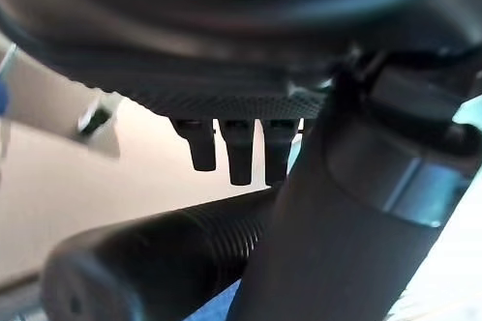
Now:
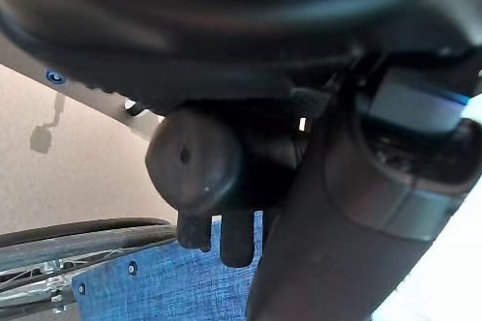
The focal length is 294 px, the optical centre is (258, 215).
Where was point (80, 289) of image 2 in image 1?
out of view
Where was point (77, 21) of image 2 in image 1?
on the gripper
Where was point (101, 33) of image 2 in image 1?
on the gripper
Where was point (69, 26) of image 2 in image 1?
on the gripper
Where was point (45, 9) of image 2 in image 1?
on the gripper
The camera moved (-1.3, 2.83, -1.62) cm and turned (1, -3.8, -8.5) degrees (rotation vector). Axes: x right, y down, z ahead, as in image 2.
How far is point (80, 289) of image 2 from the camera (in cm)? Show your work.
Match in image 1: out of view, so can't triangulate
Depth: about 45.3 cm
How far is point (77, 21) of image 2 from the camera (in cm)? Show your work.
Match in image 1: it moves with the camera, so can't triangulate
Depth: about 4.5 cm
